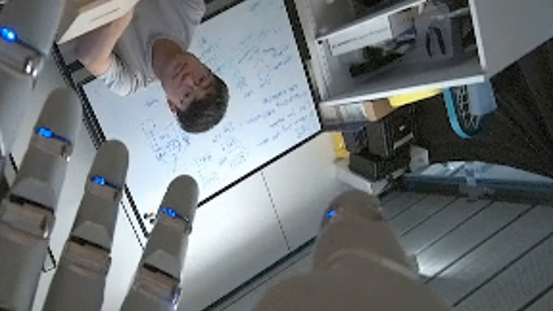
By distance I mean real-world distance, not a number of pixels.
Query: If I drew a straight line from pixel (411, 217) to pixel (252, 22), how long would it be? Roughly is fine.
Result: about 1.4 m
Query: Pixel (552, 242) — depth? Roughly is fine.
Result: about 2.3 m
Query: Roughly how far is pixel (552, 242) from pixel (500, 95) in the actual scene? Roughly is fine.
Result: about 0.6 m
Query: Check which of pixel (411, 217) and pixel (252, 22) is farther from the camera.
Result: pixel (411, 217)
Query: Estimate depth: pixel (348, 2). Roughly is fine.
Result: about 2.6 m
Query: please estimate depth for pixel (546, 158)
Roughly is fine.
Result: about 2.4 m
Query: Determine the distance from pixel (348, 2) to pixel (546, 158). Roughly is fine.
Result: about 1.1 m
